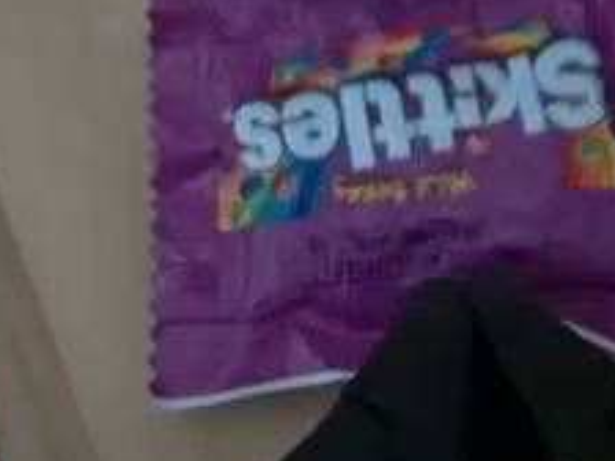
the purple candy packet near (418, 157) distance from lens = 5.1 in.
deeper of the spot at (330, 152) and the spot at (476, 360) = The spot at (330, 152).
the spot at (237, 259) depth estimate = 5.2 in.
the spot at (591, 182) distance from lens = 4.9 in.
the purple candy packet near (418, 157) → the spot at (454, 28) length = 0.9 in.
camera-to-spot at (580, 322) distance = 4.8 in.
distance from camera to the spot at (586, 231) = 4.9 in.
